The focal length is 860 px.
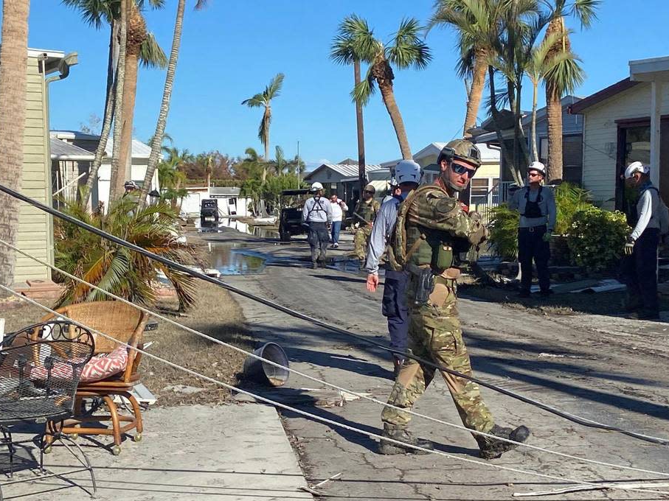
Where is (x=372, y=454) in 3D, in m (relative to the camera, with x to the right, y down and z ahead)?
(0.25, 1.32, 5.53)

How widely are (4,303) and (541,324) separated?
23.0 ft

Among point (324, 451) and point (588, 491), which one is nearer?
point (588, 491)

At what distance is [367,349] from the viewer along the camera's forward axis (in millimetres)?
9103

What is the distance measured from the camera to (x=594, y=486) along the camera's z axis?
4800 mm

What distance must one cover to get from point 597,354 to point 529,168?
4198 millimetres

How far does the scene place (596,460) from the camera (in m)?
5.34

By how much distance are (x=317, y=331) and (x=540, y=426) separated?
172 inches

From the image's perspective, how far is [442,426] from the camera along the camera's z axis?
6.13 metres

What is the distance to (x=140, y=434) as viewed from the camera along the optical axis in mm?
5706

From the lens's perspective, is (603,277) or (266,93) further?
(266,93)

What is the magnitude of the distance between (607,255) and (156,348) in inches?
330

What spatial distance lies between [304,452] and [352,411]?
106 cm

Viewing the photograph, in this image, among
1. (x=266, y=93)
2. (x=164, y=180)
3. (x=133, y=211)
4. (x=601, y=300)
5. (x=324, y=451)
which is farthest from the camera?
(x=266, y=93)

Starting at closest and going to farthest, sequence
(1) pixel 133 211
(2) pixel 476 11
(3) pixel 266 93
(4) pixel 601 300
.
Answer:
(1) pixel 133 211 → (4) pixel 601 300 → (2) pixel 476 11 → (3) pixel 266 93

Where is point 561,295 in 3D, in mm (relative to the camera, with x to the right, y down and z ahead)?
(3460, 691, 12947)

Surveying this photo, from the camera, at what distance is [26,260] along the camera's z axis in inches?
490

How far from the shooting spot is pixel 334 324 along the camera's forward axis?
34.7 ft

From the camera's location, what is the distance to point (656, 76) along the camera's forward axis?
11711 millimetres

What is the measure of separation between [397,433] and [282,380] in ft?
6.78

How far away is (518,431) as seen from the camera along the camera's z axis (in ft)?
17.7

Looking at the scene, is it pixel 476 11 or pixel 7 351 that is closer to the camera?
pixel 7 351

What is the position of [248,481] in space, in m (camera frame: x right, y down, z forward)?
(-0.50, 1.35, 4.99)
